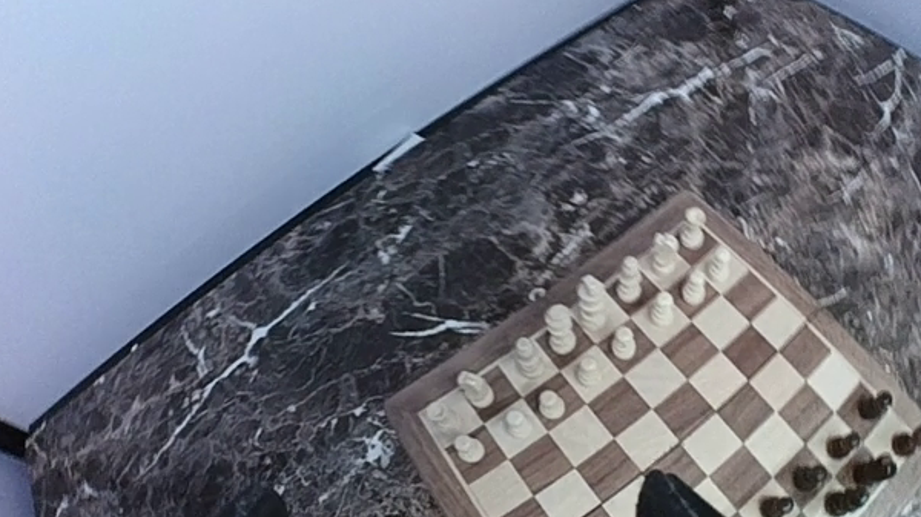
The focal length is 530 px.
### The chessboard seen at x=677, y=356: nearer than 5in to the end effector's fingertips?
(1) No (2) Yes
(1) No

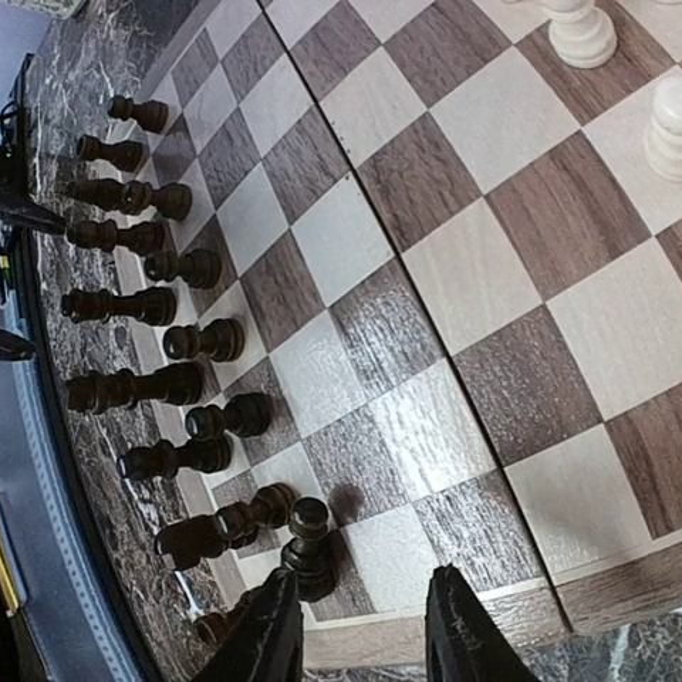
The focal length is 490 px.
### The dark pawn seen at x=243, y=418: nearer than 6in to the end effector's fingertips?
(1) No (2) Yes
(2) Yes

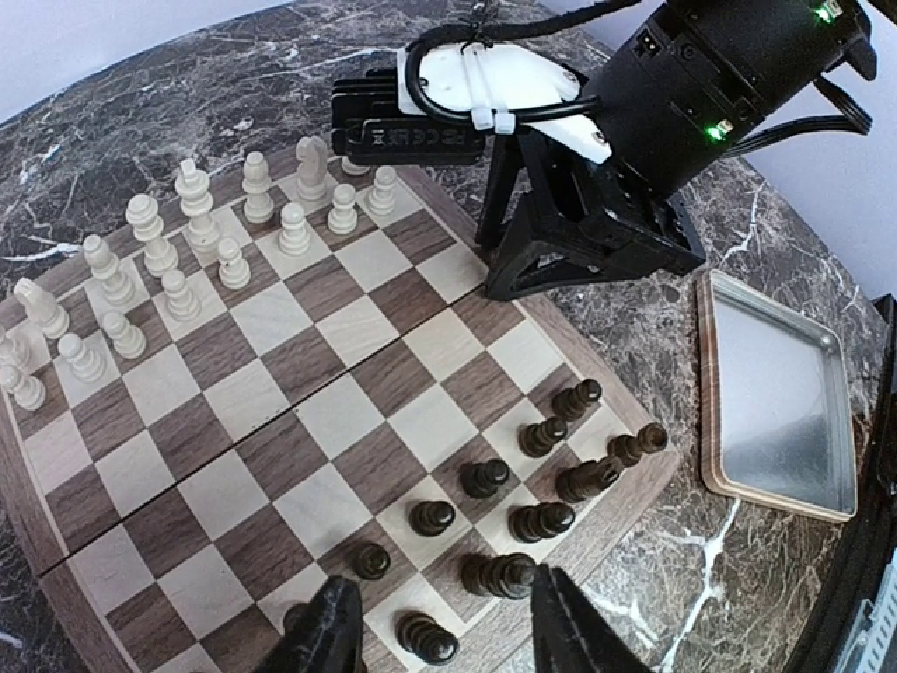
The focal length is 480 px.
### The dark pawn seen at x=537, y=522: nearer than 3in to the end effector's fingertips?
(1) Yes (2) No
(2) No

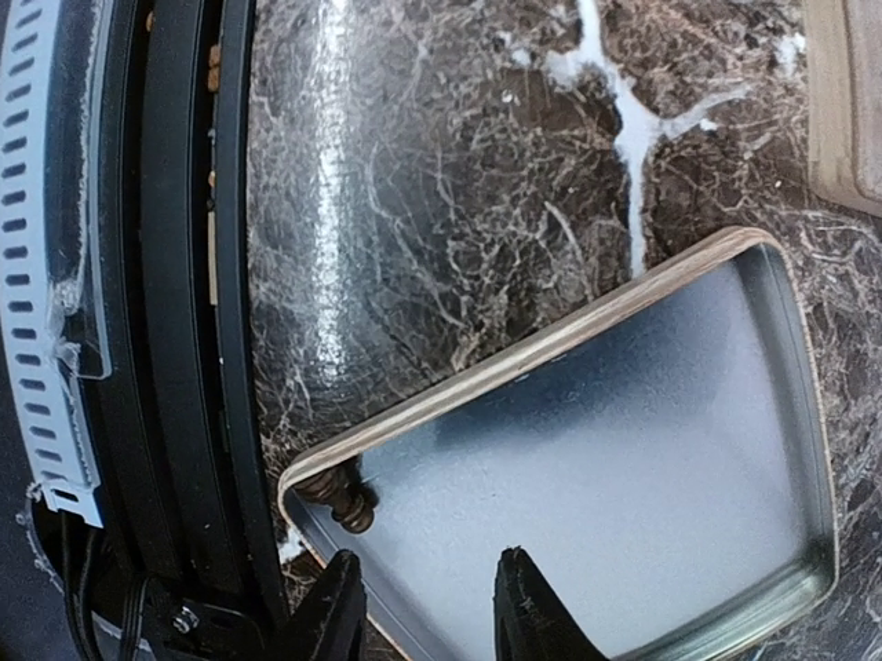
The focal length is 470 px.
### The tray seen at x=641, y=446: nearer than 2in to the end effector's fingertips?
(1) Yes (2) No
(2) No

